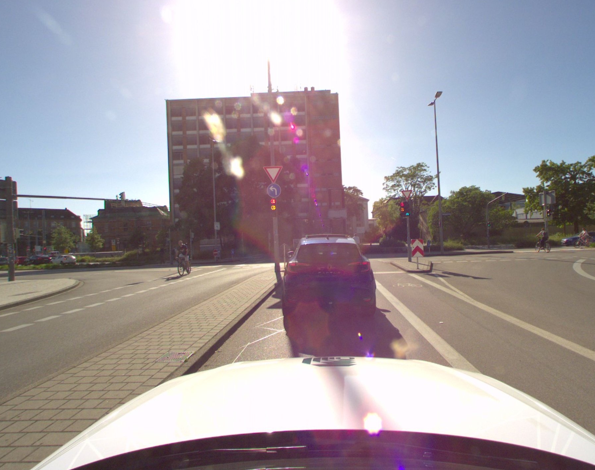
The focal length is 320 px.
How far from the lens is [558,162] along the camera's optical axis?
43378 mm

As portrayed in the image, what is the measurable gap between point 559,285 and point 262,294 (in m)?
8.39

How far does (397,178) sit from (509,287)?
213ft

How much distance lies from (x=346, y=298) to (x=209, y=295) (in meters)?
4.04

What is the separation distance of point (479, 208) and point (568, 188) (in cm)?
1371

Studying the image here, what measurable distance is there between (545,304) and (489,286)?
2.62 meters

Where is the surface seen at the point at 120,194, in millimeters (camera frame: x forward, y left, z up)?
(28363, 14748, 3388)

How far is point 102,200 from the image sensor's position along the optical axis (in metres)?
26.4

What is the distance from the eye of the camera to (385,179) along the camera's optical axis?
67.4m

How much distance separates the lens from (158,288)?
461 inches

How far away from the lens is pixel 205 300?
7781mm

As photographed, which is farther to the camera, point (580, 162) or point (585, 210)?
point (580, 162)

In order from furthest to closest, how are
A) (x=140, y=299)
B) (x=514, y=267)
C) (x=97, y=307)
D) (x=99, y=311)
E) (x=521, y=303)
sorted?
(x=514, y=267), (x=140, y=299), (x=97, y=307), (x=99, y=311), (x=521, y=303)

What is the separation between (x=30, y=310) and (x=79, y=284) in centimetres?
812

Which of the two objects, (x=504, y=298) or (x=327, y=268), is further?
(x=504, y=298)

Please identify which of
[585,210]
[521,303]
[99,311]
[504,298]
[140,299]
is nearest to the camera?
[521,303]

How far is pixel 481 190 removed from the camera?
4029cm

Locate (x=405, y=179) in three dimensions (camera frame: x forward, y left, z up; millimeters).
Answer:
(64745, -22616, 11335)

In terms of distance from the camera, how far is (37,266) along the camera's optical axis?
136 feet

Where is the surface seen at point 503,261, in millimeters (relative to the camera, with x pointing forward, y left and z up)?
(14841, -10081, -1305)

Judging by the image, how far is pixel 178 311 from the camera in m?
7.23

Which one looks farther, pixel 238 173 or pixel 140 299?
pixel 238 173

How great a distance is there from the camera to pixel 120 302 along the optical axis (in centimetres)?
916
